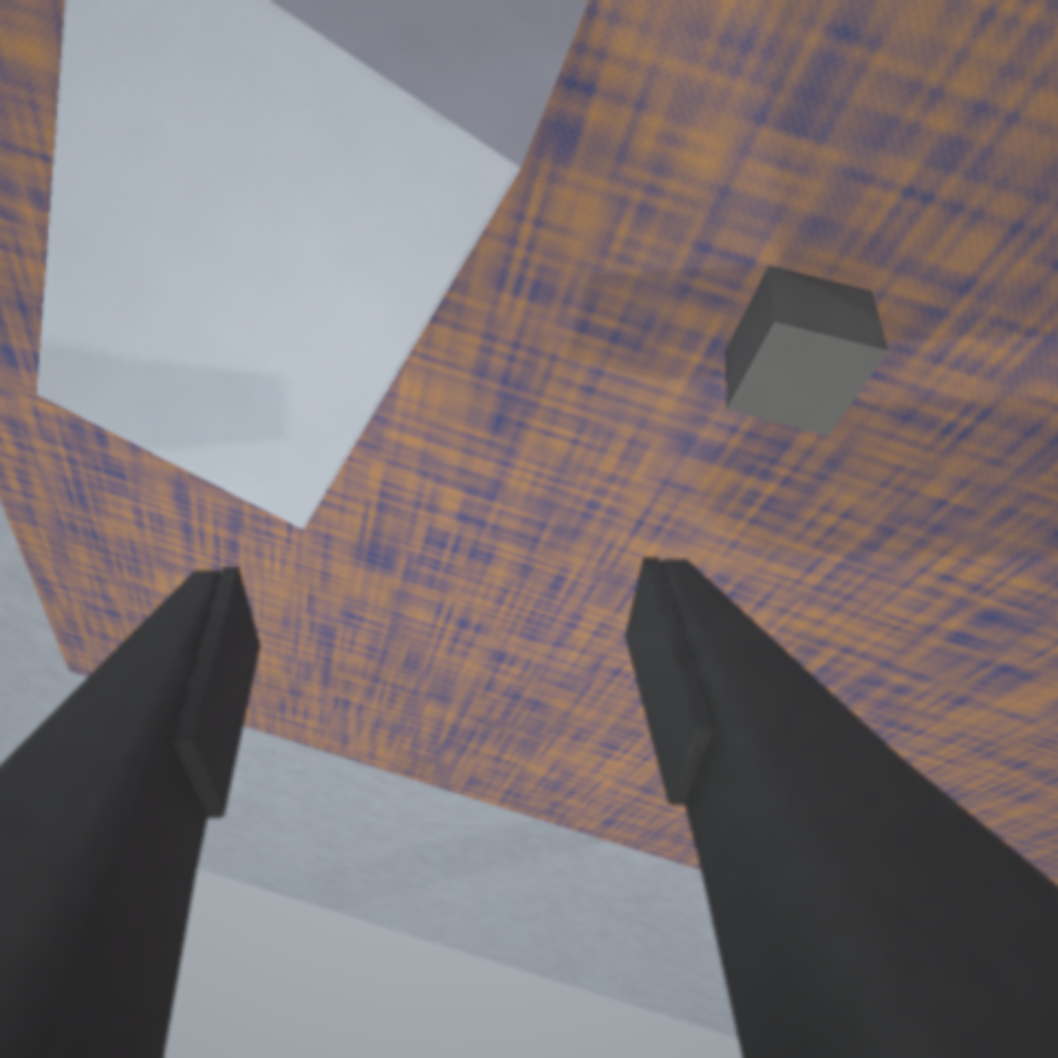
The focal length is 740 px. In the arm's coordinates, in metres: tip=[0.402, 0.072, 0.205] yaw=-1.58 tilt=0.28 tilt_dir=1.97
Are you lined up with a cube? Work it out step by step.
Cube: at (803, 351)
Where the gripper would land: (569, 174)
Offset right in the image ~ 0.067 m
Offset up in the image ~ -0.026 m
Image right, in the arm's axes = (cos(yaw), sin(yaw)) = (cos(-1.58), sin(-1.58)) = (-0.009, -1.000)
Image up, in the arm's axes = (-sin(yaw), cos(yaw)) = (1.000, -0.009)
Move = offset right * image right + offset up * image up = 0.067 * (-0.009, -1.000) + (-0.026) * (1.000, -0.009) = (-0.027, -0.067) m
Goal = tip + move = (0.402, 0.072) + (-0.027, -0.067) = (0.375, 0.005) m
Length of the move = sqrt((-0.027)**2 + (-0.067)**2) = 0.072 m
Lined up (within 0.02 m)? 0.072 >= 0.02, so no
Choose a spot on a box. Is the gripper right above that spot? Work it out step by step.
Box: at (274, 214)
Where the gripper would land: (569, 174)
Offset right in the image ~ -0.041 m
Offset up in the image ~ 0.029 m, ignoring height (the point only appears below the landing spot because of the viewpoint)
Image right, in the arm's axes = (cos(yaw), sin(yaw)) = (cos(-1.58), sin(-1.58)) = (-0.009, -1.000)
Image up, in the arm's axes = (-sin(yaw), cos(yaw)) = (1.000, -0.009)
Move = offset right * image right + offset up * image up = -0.041 * (-0.009, -1.000) + 0.029 * (1.000, -0.009) = (0.029, 0.041) m
Goal = tip + move = (0.402, 0.072) + (0.029, 0.041) = (0.431, 0.113) m
Length of the move = sqrt(0.029**2 + 0.041**2) = 0.050 m
Lined up (within 0.02 m)? 0.050 >= 0.02, so no
